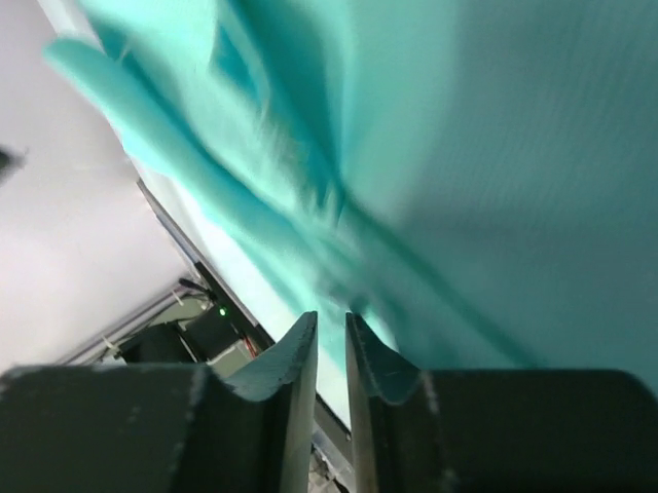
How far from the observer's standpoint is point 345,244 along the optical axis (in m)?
0.14

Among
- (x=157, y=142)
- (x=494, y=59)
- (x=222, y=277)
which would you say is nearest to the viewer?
(x=494, y=59)

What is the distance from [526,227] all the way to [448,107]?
28mm

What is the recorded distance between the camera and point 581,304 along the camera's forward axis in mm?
73

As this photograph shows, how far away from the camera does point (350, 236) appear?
134mm

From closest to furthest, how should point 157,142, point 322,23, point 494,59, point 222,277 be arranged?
1. point 494,59
2. point 322,23
3. point 157,142
4. point 222,277

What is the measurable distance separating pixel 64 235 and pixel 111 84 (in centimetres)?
59.5

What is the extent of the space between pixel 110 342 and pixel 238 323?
1.307 ft

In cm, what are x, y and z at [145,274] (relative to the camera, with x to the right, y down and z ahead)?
(-31.3, 5.5, 78.2)

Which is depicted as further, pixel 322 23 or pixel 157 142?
pixel 157 142

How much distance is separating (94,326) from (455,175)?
0.86 meters

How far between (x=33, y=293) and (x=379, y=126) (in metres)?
0.78

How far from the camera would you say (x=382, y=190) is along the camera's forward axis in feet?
0.37

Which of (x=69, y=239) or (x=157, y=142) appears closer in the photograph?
(x=157, y=142)

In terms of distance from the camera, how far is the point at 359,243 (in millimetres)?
133

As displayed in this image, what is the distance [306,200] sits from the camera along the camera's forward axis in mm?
133

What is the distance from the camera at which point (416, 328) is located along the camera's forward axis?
0.13 meters

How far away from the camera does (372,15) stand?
0.08 meters

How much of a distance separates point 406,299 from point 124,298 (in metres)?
0.77

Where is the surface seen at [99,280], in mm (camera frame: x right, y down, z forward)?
(-382, 64, 742)

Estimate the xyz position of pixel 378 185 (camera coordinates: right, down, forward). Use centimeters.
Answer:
(2.1, -1.8, 11.2)

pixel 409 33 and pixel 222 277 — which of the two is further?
pixel 222 277

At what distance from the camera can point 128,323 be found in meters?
0.81
